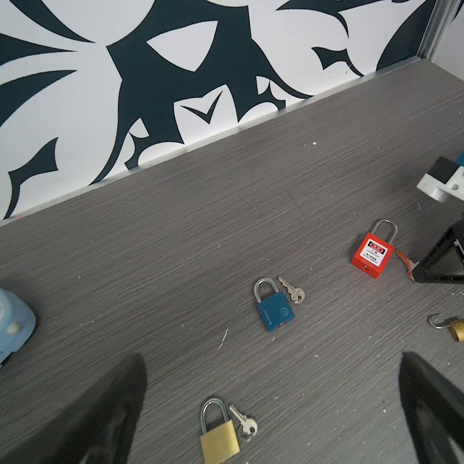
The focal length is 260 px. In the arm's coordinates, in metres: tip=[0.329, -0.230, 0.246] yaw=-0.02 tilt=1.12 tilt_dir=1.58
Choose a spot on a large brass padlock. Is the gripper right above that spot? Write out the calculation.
Large brass padlock: at (219, 442)
Spot straight below the gripper: (280, 412)
Offset right in the image ~ -0.063 m
Offset up in the image ~ -0.023 m
Image right, in the arm's axes = (cos(yaw), sin(yaw)) = (cos(-0.02), sin(-0.02)) = (1.000, -0.020)
Image up, in the arm's axes = (-sin(yaw), cos(yaw)) = (0.020, 1.000)
Move = offset right * image right + offset up * image up = -0.063 * (1.000, -0.020) + (-0.023) * (0.020, 1.000) = (-0.063, -0.022) m
Goal = tip + move = (0.329, -0.230) + (-0.063, -0.022) = (0.266, -0.252) m
Distance to move = sqrt((-0.063)**2 + (-0.022)**2) = 0.067 m
Lined up (within 0.02 m)? 0.067 >= 0.02, so no
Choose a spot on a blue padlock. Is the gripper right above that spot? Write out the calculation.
Blue padlock: at (276, 311)
Spot straight below the gripper: (280, 412)
Offset right in the image ~ -0.001 m
Offset up in the image ~ 0.096 m
Image right, in the arm's axes = (cos(yaw), sin(yaw)) = (cos(-0.02), sin(-0.02)) = (1.000, -0.020)
Image up, in the arm's axes = (-sin(yaw), cos(yaw)) = (0.020, 1.000)
Move = offset right * image right + offset up * image up = -0.001 * (1.000, -0.020) + 0.096 * (0.020, 1.000) = (0.001, 0.096) m
Goal = tip + move = (0.329, -0.230) + (0.001, 0.096) = (0.330, -0.134) m
Distance to move = sqrt(0.001**2 + 0.096**2) = 0.096 m
Lined up (within 0.02 m)? 0.096 >= 0.02, so no
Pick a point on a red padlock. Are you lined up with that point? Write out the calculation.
Red padlock: at (371, 256)
Spot straight below the gripper: (280, 412)
Offset right in the image ~ 0.129 m
Offset up in the image ~ 0.160 m
Image right, in the arm's axes = (cos(yaw), sin(yaw)) = (cos(-0.02), sin(-0.02)) = (1.000, -0.020)
Image up, in the arm's axes = (-sin(yaw), cos(yaw)) = (0.020, 1.000)
Move = offset right * image right + offset up * image up = 0.129 * (1.000, -0.020) + 0.160 * (0.020, 1.000) = (0.132, 0.157) m
Goal = tip + move = (0.329, -0.230) + (0.132, 0.157) = (0.461, -0.073) m
Distance to move = sqrt(0.132**2 + 0.157**2) = 0.205 m
Lined up (within 0.02 m)? 0.205 >= 0.02, so no
